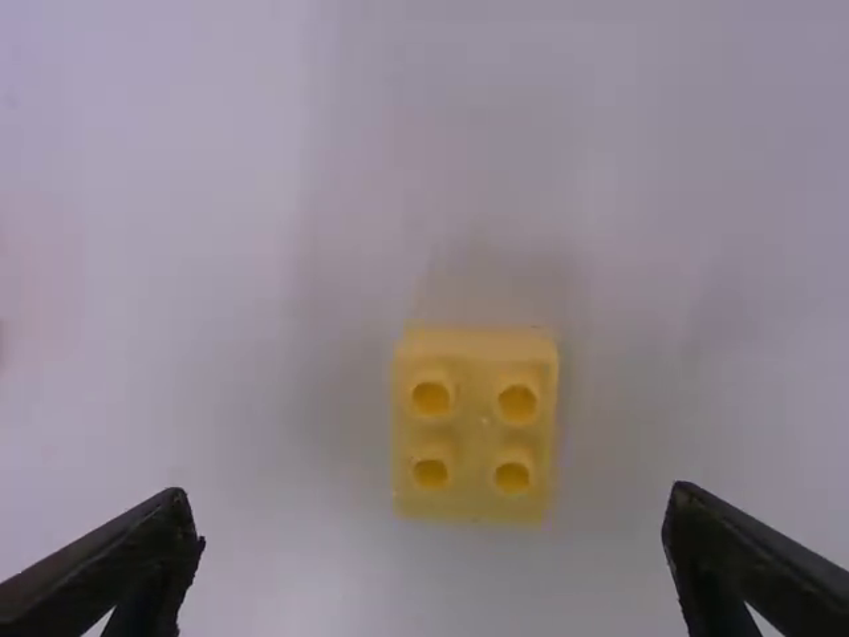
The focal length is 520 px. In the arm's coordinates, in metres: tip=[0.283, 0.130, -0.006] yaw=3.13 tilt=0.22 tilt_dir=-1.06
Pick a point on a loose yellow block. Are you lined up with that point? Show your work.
Loose yellow block: pixel (475, 426)
Spot straight below the gripper: (435, 488)
Gap right in the picture ≈ 0.008 m
Gap up in the picture ≈ 0.013 m
Picture right, in the arm's axes = (cos(yaw), sin(yaw)) = (cos(3.13), sin(3.13)) = (-1.000, 0.012)
Picture up, in the arm's axes = (-sin(yaw), cos(yaw)) = (-0.012, -1.000)
Move = gap right · picture right + gap up · picture up = 0.008 · (-1.000, 0.012) + 0.013 · (-0.012, -1.000) = (-0.008, -0.013) m
New position = tip + move = (0.283, 0.130) + (-0.008, -0.013) = (0.275, 0.117) m
Length of the move = √((-0.008)² + (-0.013)²) = 0.015 m
Lined up (within 0.02 m)? 0.015 < 0.02, so yes
